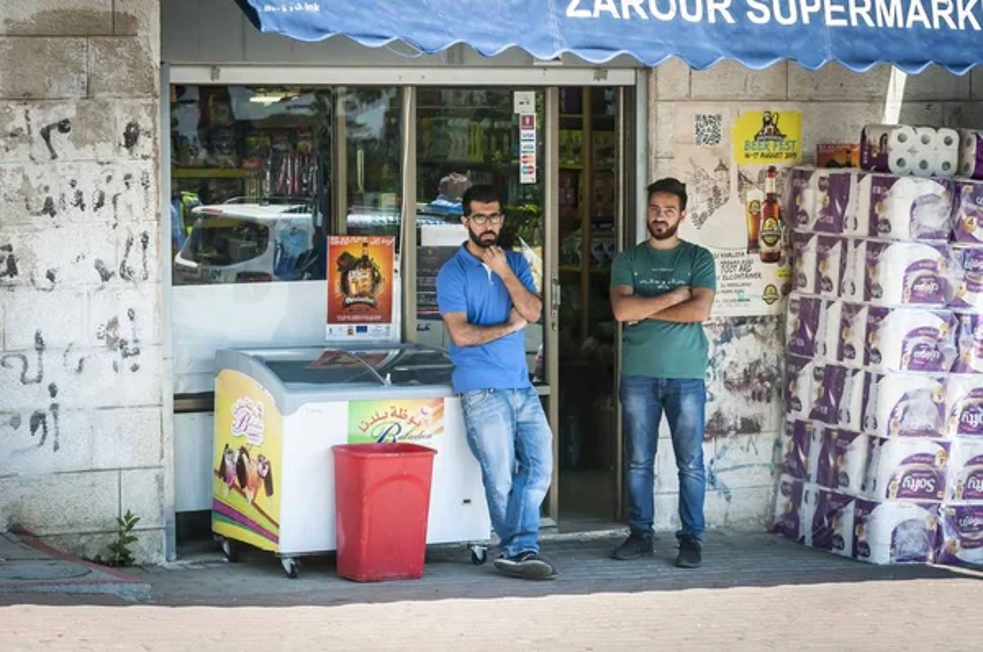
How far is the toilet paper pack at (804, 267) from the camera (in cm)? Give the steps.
Endpoints: (804, 232), (802, 293)
Real size ≈ 33.5 cm
Apparent size = √((804 - 802)² + (293 - 232)²) = 61 px
Focal length ≈ 1910 px
Distance = focal length × real size / apparent size = 1910 × 33.5 / 61 = 1048.9 cm
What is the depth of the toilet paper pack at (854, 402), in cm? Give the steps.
Endpoints: (857, 368), (849, 429)
Real size ≈ 32.5 cm
Apparent size = √((857 - 849)² + (429 - 368)²) = 62 px
Distance = focal length × real size / apparent size = 1910 × 32.5 / 62 = 1001.2 cm
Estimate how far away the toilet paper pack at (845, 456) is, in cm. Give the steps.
Endpoints: (848, 430), (838, 490)
Real size ≈ 32.6 cm
Apparent size = √((848 - 838)² + (490 - 430)²) = 61 px
Distance = focal length × real size / apparent size = 1910 × 32.6 / 61 = 1020.8 cm
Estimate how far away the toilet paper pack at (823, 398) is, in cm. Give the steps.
Endpoints: (830, 364), (823, 422)
Real size ≈ 31.5 cm
Apparent size = √((830 - 823)² + (422 - 364)²) = 58 px
Distance = focal length × real size / apparent size = 1910 × 31.5 / 58 = 1037.3 cm
